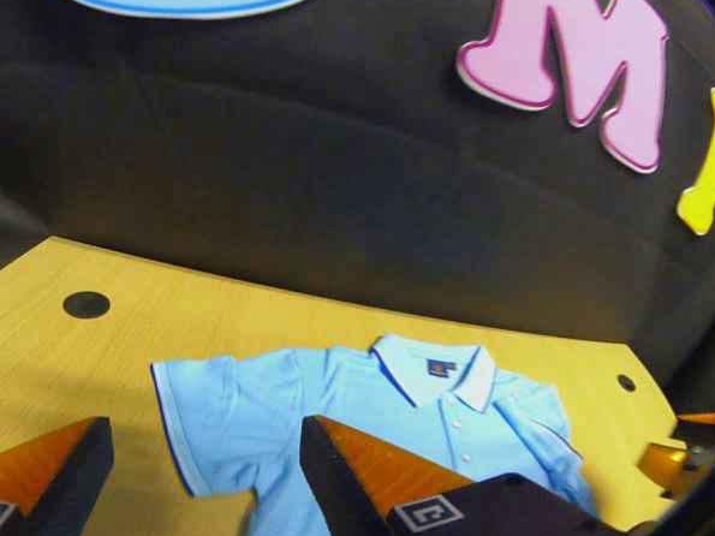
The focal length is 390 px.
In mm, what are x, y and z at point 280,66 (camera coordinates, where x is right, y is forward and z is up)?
(-50, 277, 187)

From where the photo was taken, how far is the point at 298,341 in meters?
0.40

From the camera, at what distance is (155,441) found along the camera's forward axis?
233 millimetres

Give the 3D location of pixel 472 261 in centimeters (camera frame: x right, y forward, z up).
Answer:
(13.9, 44.8, 0.7)

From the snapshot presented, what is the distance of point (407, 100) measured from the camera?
313 mm

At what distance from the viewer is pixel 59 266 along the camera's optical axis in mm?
356

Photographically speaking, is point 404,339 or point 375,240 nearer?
point 375,240

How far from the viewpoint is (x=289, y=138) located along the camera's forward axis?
1.069ft

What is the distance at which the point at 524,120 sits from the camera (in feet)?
1.10

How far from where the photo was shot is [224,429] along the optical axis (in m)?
0.27

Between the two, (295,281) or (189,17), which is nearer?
(189,17)

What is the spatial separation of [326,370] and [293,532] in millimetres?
199

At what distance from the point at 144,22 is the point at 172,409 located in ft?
1.21

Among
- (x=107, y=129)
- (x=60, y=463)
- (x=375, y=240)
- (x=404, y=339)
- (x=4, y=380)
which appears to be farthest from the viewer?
(x=404, y=339)

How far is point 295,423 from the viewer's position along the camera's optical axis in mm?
306

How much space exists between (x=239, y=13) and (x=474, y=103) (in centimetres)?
22.0

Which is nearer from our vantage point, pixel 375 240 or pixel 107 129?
pixel 107 129

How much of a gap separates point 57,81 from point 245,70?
0.18 meters

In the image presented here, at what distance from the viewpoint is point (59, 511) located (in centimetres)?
6.0

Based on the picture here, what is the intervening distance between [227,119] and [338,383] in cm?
30.0

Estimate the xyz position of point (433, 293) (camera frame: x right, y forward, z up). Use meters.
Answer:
(0.097, 0.484, -0.036)

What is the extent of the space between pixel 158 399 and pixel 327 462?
216 millimetres

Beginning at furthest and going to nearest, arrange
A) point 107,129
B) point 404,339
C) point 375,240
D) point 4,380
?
point 404,339 > point 375,240 > point 107,129 > point 4,380
